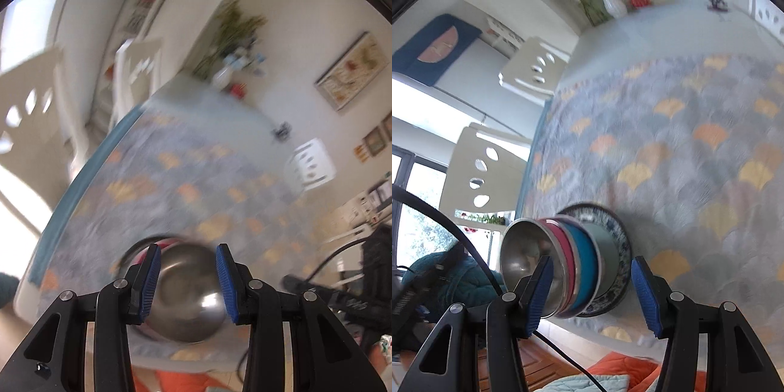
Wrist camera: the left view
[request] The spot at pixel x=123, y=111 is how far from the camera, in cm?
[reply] About 56.7 cm
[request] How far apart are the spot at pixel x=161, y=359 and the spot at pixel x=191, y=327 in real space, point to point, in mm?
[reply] About 147 mm
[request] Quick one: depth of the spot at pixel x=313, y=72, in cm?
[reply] About 75.1 cm
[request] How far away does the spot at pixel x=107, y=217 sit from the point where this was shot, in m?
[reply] About 0.286 m
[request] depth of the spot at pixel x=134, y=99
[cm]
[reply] About 63.1 cm
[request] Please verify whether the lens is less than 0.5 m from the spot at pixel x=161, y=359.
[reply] Yep
